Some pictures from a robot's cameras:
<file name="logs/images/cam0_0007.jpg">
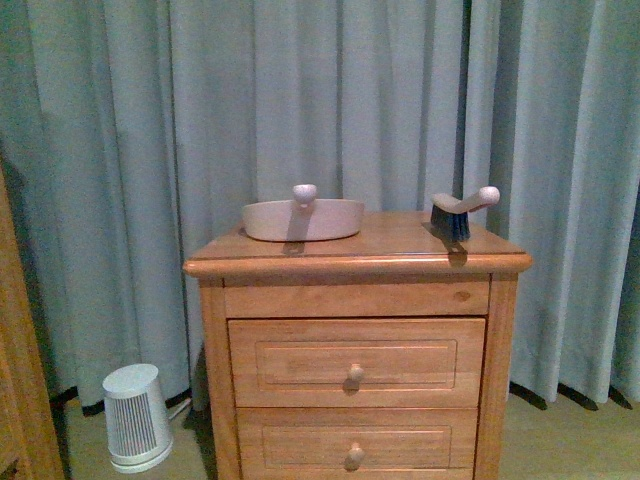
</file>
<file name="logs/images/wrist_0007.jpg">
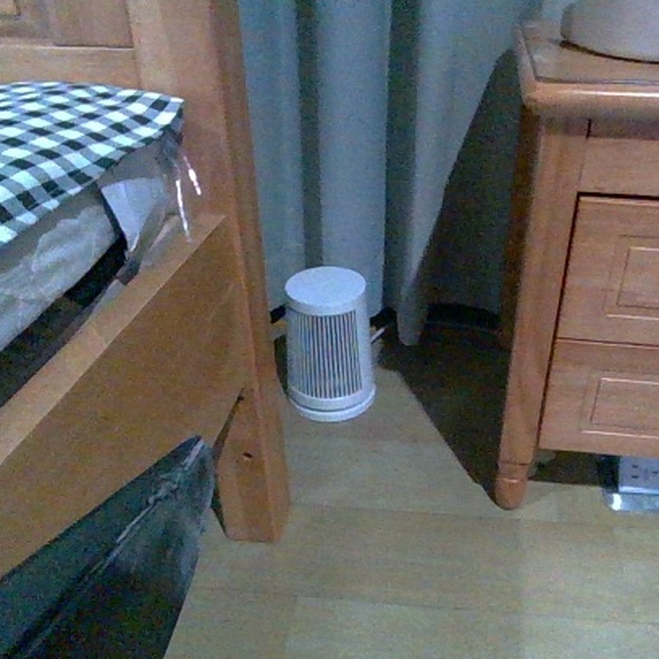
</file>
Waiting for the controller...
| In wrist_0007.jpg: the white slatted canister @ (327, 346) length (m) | 0.22 |
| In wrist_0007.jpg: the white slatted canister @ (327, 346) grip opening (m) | 0.12 |
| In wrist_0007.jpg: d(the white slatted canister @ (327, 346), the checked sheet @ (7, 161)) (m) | 0.57 |
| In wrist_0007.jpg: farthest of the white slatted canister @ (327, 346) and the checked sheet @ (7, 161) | white slatted canister |
